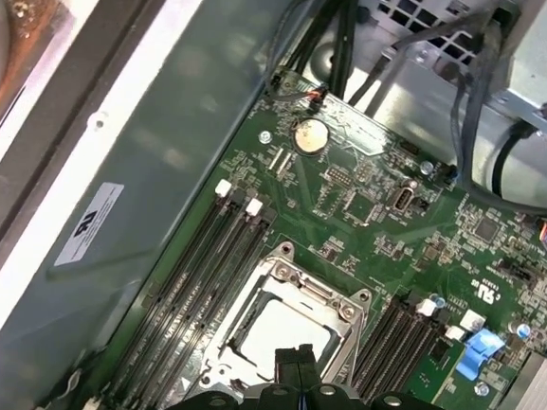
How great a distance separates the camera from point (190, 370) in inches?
8.87

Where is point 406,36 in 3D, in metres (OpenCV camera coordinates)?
(0.086, -0.110, 0.246)

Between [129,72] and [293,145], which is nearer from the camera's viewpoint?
[129,72]

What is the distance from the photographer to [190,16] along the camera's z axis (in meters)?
0.08

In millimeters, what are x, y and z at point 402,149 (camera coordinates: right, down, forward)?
(79, -34, 231)

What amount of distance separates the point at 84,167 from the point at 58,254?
0.04 metres

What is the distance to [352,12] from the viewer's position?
0.24m

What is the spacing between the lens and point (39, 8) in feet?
0.80

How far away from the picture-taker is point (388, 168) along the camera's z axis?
0.23m

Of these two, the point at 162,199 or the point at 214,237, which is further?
the point at 214,237

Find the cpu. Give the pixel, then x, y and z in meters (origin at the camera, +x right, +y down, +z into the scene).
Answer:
(281, 330), at (0.004, 0.074, 0.219)

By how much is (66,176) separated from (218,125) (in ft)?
0.40

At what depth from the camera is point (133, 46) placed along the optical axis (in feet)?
0.27

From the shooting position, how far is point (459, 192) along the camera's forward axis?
0.758 feet

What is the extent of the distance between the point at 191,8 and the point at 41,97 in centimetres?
3.7

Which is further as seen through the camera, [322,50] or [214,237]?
[322,50]

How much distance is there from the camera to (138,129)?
113 millimetres

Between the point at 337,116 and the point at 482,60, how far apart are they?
0.282 feet
